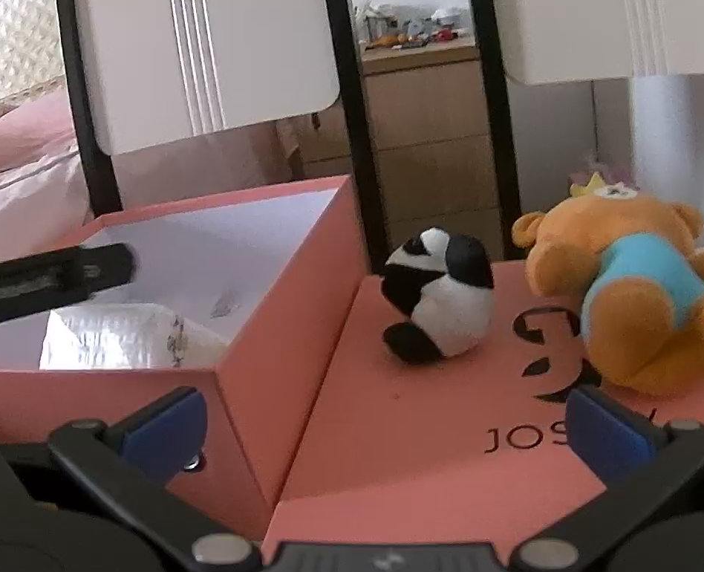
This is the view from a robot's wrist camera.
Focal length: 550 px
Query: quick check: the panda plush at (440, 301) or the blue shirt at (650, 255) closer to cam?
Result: the blue shirt
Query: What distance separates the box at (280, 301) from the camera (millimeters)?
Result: 315 mm
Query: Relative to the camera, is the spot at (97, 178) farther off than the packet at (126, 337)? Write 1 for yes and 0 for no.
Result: 1
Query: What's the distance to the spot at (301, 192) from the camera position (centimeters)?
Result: 54.2 cm
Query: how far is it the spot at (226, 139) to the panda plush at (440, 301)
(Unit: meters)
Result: 0.744 m
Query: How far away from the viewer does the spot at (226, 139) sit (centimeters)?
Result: 97.8 cm
